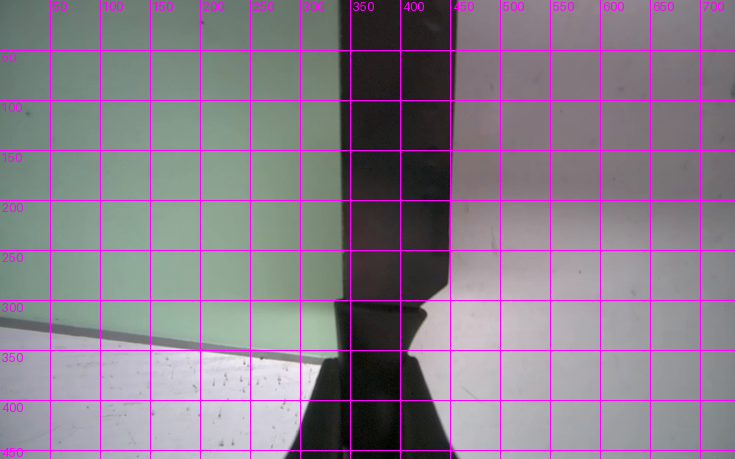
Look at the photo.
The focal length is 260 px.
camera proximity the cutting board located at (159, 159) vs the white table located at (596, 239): the cutting board
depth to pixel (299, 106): 141 mm
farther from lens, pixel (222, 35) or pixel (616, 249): pixel (616, 249)
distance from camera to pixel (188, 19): 131 mm
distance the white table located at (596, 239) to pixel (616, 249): 17 mm
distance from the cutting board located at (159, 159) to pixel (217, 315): 84 mm
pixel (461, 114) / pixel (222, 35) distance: 136 mm
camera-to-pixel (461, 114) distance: 153 mm
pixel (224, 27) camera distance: 133 mm
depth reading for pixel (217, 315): 146 mm
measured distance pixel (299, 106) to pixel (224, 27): 52 mm
